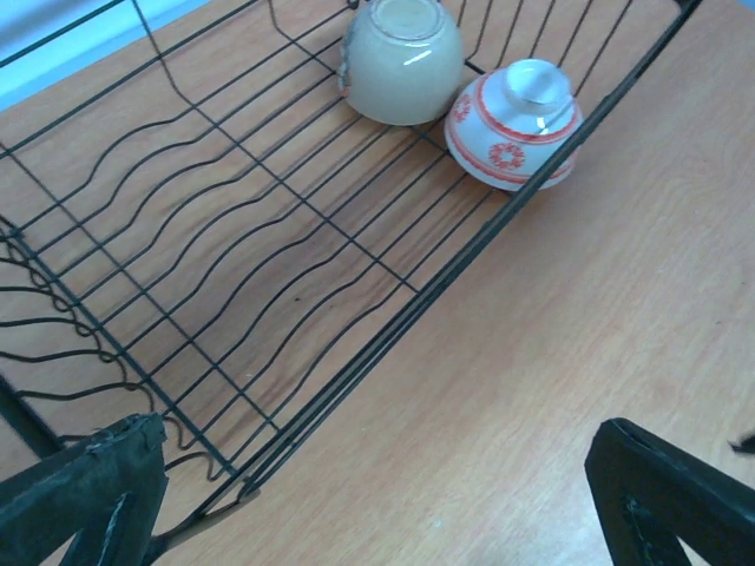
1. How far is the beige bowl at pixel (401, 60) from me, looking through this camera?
The range from the camera to the beige bowl at pixel (401, 60) is 0.362 m.
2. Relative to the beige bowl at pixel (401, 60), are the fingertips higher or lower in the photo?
The fingertips are lower in the photo.
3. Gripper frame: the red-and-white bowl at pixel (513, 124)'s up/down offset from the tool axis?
On the wrist cam picture, the red-and-white bowl at pixel (513, 124) is away from where the fingers aim, vertically, by 0.027 m up.
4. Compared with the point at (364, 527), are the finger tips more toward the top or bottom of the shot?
The finger tips are closer to the top edge than the point at (364, 527).
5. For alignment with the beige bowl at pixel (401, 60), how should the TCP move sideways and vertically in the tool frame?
Lining the jaws up with the beige bowl at pixel (401, 60) requires a translation of 0.016 m right and 0.069 m up.
